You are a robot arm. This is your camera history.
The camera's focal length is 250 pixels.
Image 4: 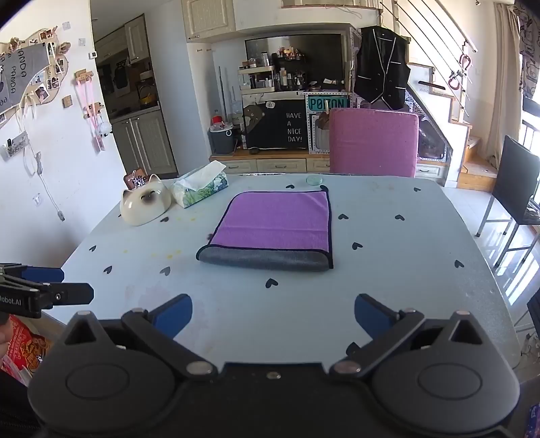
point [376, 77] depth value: 5 ft
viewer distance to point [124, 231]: 2 ft
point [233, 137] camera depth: 8 ft
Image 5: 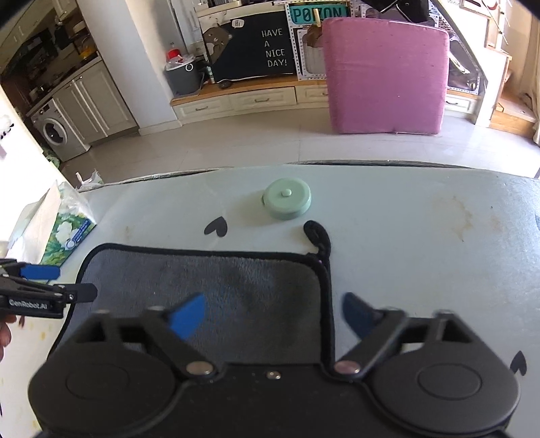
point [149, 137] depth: 6 ft
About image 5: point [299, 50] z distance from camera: 4 ft
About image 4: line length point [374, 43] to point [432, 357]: 7 ft
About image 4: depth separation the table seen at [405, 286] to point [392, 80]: 4 ft
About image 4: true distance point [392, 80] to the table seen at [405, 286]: 6 ft
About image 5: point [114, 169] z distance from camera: 6 ft
